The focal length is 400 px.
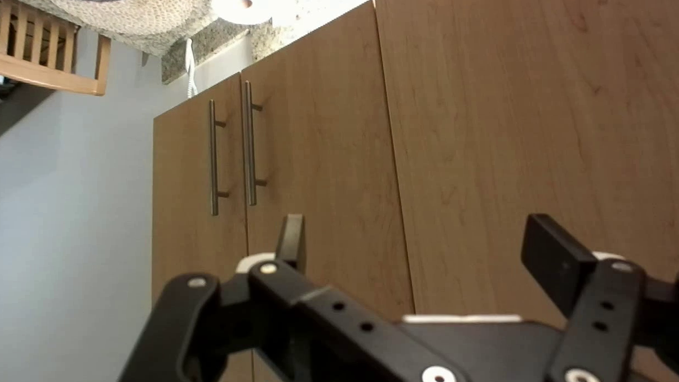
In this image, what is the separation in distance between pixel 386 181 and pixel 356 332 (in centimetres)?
42.9

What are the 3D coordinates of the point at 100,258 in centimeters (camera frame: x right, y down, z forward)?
(-93.0, 26.1, 158.0)

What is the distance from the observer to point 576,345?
7.8 cm

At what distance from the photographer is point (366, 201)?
0.521 metres

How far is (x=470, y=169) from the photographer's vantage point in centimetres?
44.8

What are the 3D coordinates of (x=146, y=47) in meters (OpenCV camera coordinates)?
(-0.667, -0.494, 1.400)

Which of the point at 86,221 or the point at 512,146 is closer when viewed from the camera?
the point at 512,146

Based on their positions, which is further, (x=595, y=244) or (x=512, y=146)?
(x=512, y=146)

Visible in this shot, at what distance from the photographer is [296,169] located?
1.968 feet

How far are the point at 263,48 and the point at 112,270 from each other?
1015 mm

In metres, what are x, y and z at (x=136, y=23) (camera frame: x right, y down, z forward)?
(-0.627, -0.517, 1.252)

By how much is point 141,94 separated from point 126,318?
82.2 cm

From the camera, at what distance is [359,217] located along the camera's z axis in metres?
0.524

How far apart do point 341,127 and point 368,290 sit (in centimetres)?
22.2

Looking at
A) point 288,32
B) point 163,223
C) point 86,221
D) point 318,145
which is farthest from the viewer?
point 86,221

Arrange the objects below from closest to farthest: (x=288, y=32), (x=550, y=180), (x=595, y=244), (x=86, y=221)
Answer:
1. (x=595, y=244)
2. (x=550, y=180)
3. (x=288, y=32)
4. (x=86, y=221)

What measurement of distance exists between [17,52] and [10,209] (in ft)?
4.084

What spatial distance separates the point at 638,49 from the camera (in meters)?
0.373

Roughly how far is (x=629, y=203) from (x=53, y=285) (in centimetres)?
211.2

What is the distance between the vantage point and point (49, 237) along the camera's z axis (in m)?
1.864

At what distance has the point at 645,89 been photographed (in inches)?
14.37

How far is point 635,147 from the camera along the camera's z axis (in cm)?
36.3

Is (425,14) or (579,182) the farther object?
(425,14)
